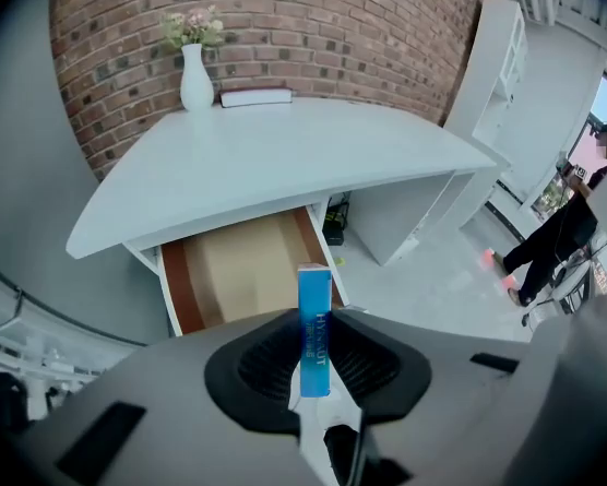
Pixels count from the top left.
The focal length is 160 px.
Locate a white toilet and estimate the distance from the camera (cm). not found
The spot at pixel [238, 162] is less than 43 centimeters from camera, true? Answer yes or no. yes
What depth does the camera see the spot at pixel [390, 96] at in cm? about 74.8 centimeters
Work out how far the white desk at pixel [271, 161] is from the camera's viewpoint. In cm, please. about 25.0 centimeters
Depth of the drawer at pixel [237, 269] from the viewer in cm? about 40.8 centimeters
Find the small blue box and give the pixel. [316, 328]
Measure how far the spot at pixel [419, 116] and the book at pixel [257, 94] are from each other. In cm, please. about 134.5 centimeters
